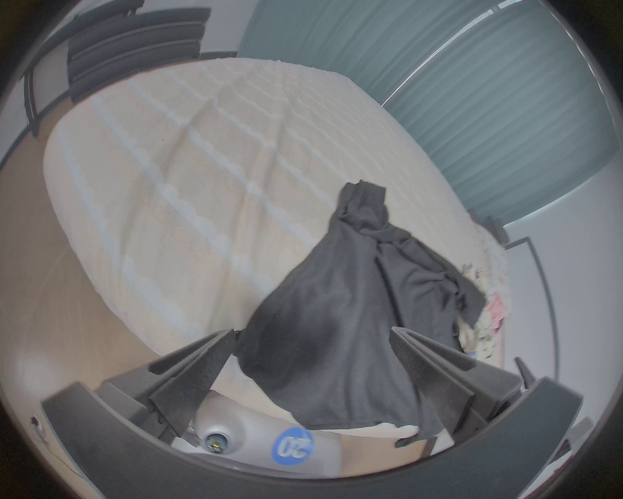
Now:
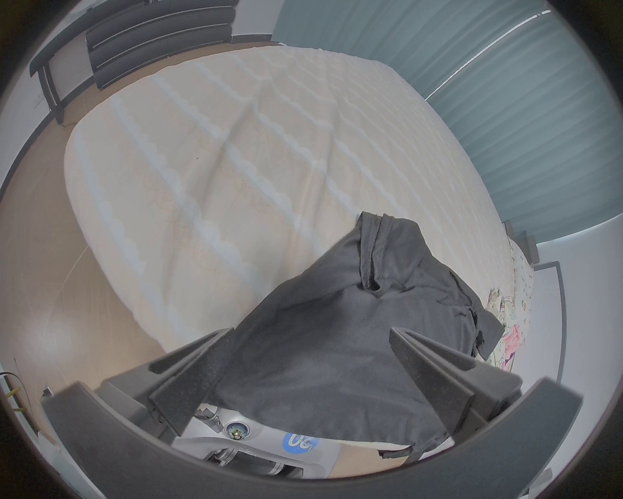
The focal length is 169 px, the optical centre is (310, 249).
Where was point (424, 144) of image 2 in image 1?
[376, 137]
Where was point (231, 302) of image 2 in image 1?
[183, 253]
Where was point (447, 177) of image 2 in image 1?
[401, 164]
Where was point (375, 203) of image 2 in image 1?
[326, 177]
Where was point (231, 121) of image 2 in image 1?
[194, 113]
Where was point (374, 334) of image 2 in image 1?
[339, 291]
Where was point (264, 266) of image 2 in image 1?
[217, 220]
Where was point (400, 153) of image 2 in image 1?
[350, 141]
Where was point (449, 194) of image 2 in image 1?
[404, 177]
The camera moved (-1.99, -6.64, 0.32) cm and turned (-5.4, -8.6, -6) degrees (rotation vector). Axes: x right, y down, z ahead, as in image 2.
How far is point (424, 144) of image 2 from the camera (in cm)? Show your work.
Match in image 1: (376, 137)
Lens distortion: too large to triangulate
Estimated depth ~ 38.9 cm
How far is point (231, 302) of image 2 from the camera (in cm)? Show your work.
Match in image 1: (183, 253)
Lens distortion: too large to triangulate
Estimated depth ~ 13.6 cm
